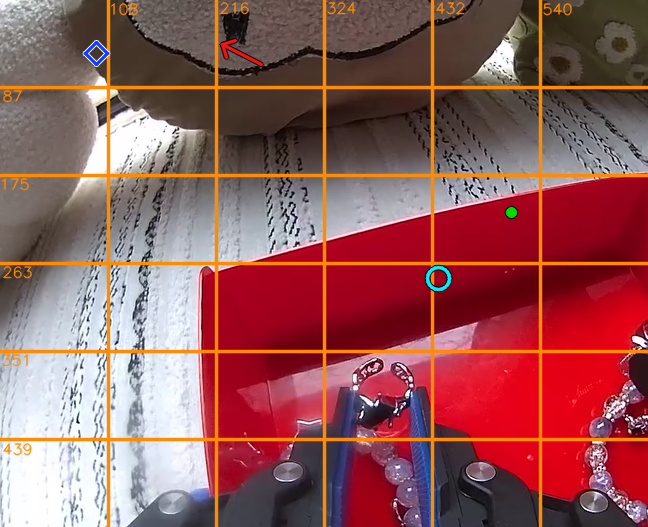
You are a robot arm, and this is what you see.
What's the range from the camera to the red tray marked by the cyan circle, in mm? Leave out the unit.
153
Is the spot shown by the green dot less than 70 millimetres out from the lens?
No.
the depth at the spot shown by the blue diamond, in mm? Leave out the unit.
216
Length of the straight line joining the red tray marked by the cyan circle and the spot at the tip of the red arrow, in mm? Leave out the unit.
188
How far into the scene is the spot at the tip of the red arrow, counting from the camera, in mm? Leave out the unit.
201
